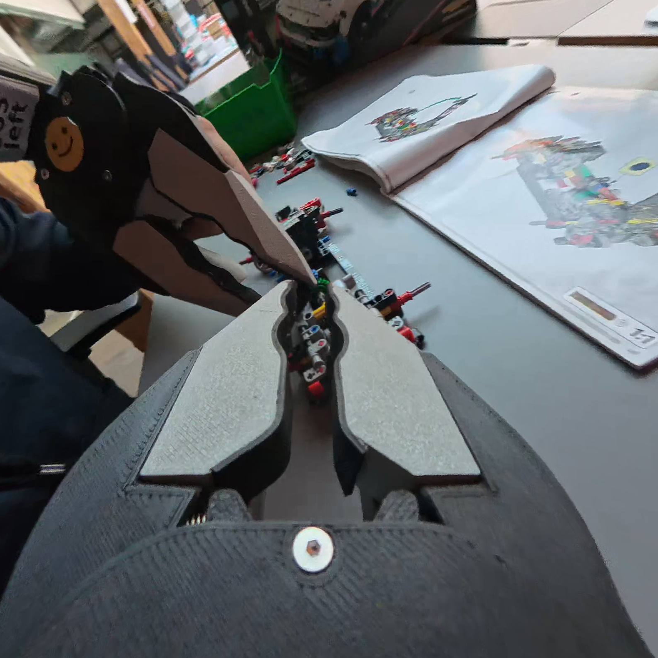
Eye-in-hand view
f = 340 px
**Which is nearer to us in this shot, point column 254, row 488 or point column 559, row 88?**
point column 254, row 488

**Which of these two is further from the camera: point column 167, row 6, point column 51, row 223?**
point column 167, row 6

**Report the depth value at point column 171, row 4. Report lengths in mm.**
4075 millimetres

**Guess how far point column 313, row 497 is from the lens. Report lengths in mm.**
192 millimetres

